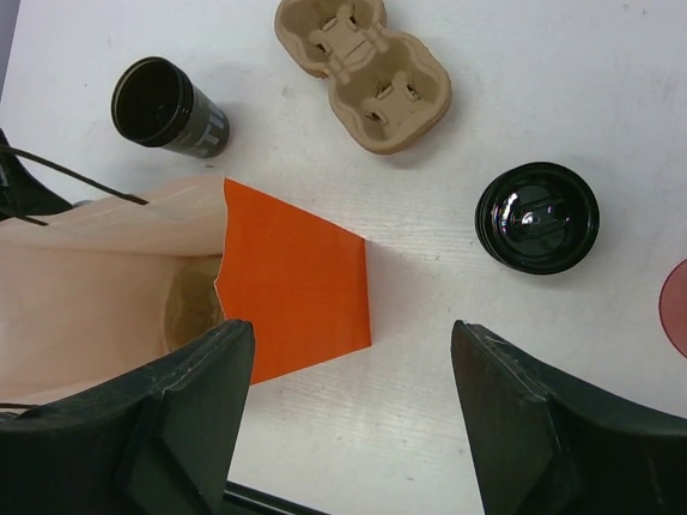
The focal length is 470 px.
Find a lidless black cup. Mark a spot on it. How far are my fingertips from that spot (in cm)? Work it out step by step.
Where the fingertips would meet: at (343, 301), depth: about 14.9 cm
Lidless black cup: at (159, 110), depth: about 48.9 cm
Ahead = object depth - fingertip depth = 48.9 - 14.9 = 34.0 cm
Right of the fingertips: about -19.9 cm
Down from the fingertips: about -15.5 cm
Distance = sqrt(ahead^2 + right^2 + down^2) = sqrt(34.0^2 + (-19.9)^2 + (-15.5)^2) = 42.3 cm
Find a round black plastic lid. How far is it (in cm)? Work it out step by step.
Pixel: (537, 216)
Opposite edges: (475, 218), (599, 218)
Span in pixels = 599 - 475 = 124 px
True span: about 9.5 cm
Distance from the camera = focal length * true span / span in pixels = 470 * 9.5 / 124 = 36.0 cm
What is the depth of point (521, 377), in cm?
8.8
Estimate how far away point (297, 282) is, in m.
0.325
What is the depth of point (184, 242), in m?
0.415
